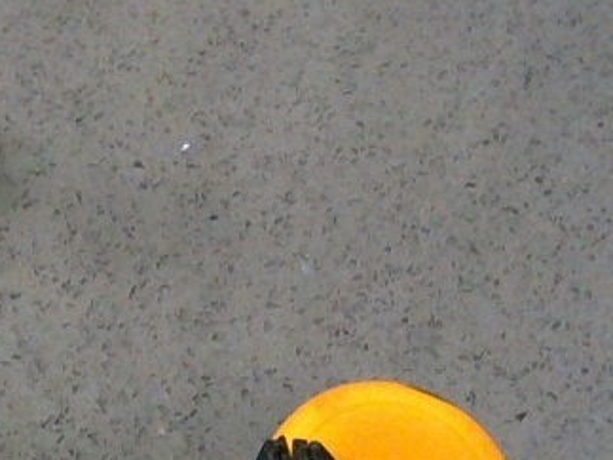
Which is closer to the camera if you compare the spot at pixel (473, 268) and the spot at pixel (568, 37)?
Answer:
spot at pixel (473, 268)
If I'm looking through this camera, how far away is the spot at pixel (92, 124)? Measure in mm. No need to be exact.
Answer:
248
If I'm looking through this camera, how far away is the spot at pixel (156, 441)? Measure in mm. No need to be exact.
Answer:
187
